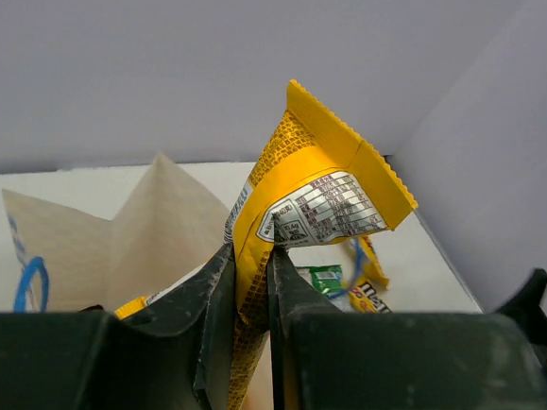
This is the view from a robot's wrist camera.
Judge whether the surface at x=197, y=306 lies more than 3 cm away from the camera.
yep
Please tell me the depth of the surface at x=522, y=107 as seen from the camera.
It's about 66 cm away.
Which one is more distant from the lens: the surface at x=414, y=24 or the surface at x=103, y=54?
That would be the surface at x=414, y=24.
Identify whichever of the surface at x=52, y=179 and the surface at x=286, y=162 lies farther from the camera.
The surface at x=52, y=179 is further away.
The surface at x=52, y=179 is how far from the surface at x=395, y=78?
About 62 cm.
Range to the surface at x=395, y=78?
70 cm, roughly.
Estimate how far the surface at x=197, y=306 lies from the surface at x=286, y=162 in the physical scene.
Just about 6 cm.
